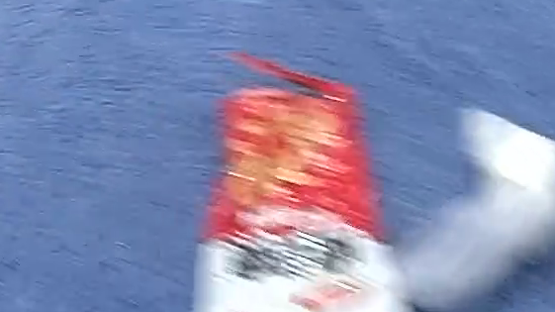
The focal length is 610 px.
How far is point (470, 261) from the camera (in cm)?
20.8
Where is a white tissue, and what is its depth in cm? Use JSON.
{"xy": [513, 217], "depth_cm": 20.8}
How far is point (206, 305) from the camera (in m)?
0.20
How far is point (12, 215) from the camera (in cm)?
22.0
